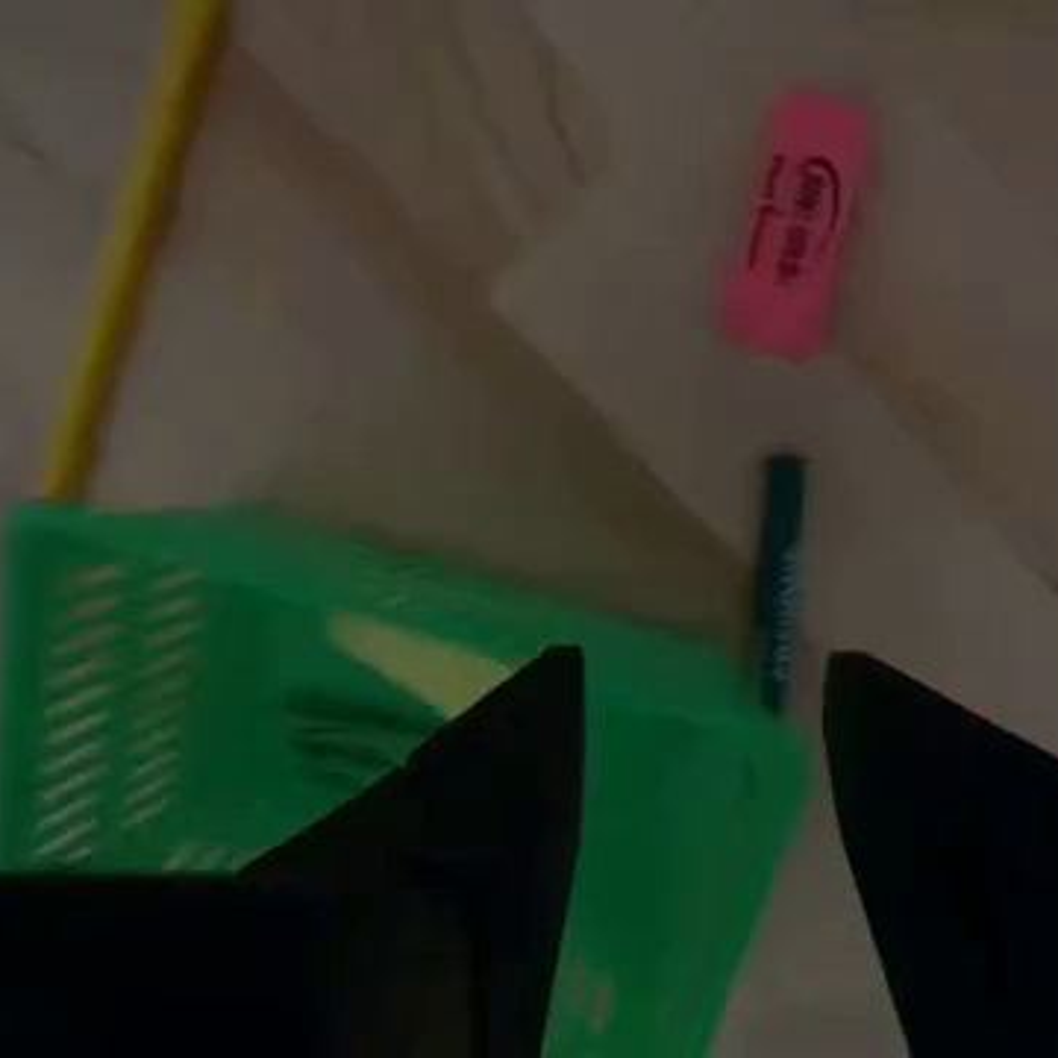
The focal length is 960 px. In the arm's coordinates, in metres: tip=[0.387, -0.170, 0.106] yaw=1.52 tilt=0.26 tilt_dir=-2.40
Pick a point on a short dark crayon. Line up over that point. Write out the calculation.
Short dark crayon: pixel (780, 574)
Going straight down, the gripper lands at: (773, 542)
Error right in the image: about 0.002 m
Error up in the image: about -0.007 m
Image right, in the arm's axes = (cos(yaw), sin(yaw)) = (cos(1.52), sin(1.52)) = (0.051, 0.999)
Image up, in the arm's axes = (-sin(yaw), cos(yaw)) = (-0.999, 0.051)
Move = error right * image right + error up * image up = 0.002 * (0.051, 0.999) + (-0.007) * (-0.999, 0.051) = (0.007, 0.002) m
Goal = tip + move = (0.387, -0.170) + (0.007, 0.002) = (0.394, -0.168) m
Length of the move = sqrt(0.007^2 + 0.002^2) = 0.007 m
Lined up already (within 0.02 m)? 0.007 < 0.02, so yes
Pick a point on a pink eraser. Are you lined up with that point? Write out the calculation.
Pink eraser: pixel (800, 221)
Going straight down, the gripper lands at: (773, 542)
Error right in the image: about 0.005 m
Error up in the image: about 0.068 m
Image right, in the arm's axes = (cos(yaw), sin(yaw)) = (cos(1.52), sin(1.52)) = (0.051, 0.999)
Image up, in the arm's axes = (-sin(yaw), cos(yaw)) = (-0.999, 0.051)
Move = error right * image right + error up * image up = 0.005 * (0.051, 0.999) + 0.068 * (-0.999, 0.051) = (-0.068, 0.008) m
Goal = tip + move = (0.387, -0.170) + (-0.068, 0.008) = (0.319, -0.162) m
Length of the move = sqrt((-0.068)^2 + 0.008^2) = 0.068 m
Lined up (within 0.02 m)? 0.068 >= 0.02, so no
